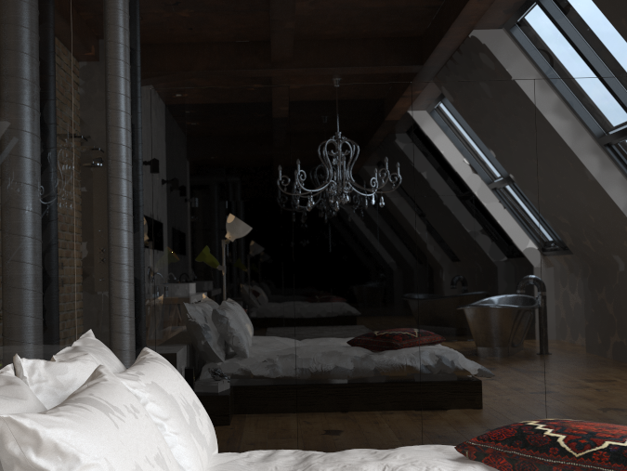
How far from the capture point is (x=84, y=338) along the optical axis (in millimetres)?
2748

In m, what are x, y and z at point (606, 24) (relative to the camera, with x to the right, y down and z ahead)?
(1.58, -1.14, 4.55)

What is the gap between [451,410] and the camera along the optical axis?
14.5ft

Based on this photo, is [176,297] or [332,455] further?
[176,297]

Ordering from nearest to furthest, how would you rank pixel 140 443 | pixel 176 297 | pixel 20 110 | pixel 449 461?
pixel 140 443, pixel 449 461, pixel 20 110, pixel 176 297

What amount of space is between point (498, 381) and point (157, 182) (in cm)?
211

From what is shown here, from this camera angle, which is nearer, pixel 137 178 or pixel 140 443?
pixel 140 443

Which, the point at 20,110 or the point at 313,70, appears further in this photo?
the point at 313,70

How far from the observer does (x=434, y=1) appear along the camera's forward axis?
4508 millimetres

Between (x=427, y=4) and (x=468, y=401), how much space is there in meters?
2.15

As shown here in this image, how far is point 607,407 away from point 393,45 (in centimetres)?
224

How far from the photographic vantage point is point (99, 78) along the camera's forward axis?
14.5 feet

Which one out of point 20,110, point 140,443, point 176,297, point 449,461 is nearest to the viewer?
point 140,443

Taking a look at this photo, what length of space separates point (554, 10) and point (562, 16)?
2.1 inches

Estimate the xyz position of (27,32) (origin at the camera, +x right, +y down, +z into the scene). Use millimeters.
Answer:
(-1009, -714, 2866)

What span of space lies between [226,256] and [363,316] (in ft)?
2.63

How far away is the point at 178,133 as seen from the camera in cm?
441

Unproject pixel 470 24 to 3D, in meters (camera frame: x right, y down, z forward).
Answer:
(0.85, -1.14, 4.51)

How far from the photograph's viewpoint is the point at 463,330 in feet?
14.6

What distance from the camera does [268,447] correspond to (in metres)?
4.36

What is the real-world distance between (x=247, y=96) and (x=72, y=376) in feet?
8.37

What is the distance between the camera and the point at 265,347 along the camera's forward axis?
438cm

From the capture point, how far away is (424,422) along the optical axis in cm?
440
